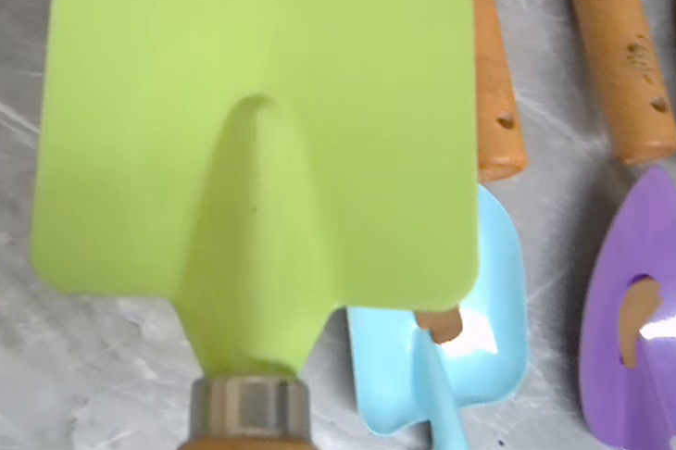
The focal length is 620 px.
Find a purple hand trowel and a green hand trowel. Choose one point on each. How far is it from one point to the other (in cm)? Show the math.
Purple hand trowel: pixel (647, 331), depth ≈ 24.9 cm
Green hand trowel: pixel (258, 138), depth ≈ 10.2 cm
Gap in the image plane ≈ 17.3 cm
Depth gap = 24.9 - 10.2 = 14.7 cm
Distance = √(gap in the image plane² + depth gap²) = √(17.3² + 14.7²) = 22.7 cm
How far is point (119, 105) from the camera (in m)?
0.10
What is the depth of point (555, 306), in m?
0.25
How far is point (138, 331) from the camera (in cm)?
21.4
